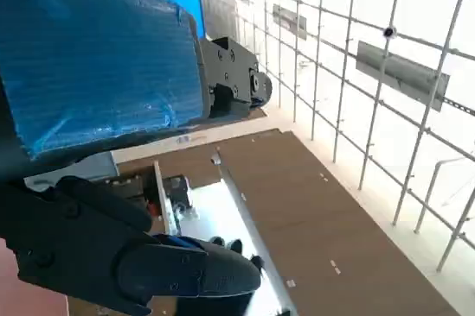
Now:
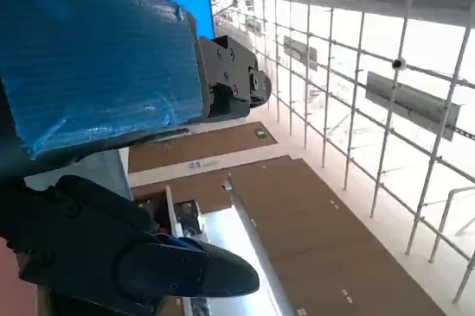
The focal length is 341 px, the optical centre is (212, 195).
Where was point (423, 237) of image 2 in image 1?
[409, 208]
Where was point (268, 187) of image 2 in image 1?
[257, 161]
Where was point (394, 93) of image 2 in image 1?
[385, 63]
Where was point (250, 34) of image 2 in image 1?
[238, 3]
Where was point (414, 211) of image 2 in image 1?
[402, 182]
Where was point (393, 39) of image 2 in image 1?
[385, 6]
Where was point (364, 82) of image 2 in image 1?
[355, 52]
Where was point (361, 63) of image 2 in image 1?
[351, 32]
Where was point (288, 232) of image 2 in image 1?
[278, 206]
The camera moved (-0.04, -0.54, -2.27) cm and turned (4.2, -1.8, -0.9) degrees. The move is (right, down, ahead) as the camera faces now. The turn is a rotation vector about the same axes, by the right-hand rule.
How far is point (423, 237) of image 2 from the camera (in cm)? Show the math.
Match in image 1: (409, 208)
Lens distortion: small
With the camera's turn undone = (409, 208) rotated by (-4.2, 1.8, 0.9) degrees = (424, 237)
Shift in x = 424 - 423 = 1 px, too small to triangulate
Estimated depth ~ 301.0 cm
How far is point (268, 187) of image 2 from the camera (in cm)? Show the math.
Match in image 1: (257, 161)
Lens distortion: small
With the camera's turn undone = (257, 161) rotated by (-4.2, 1.8, 0.9) degrees = (268, 187)
Shift in x = 268 - 268 = 0 px, too small to triangulate
Estimated depth ~ 356.7 cm
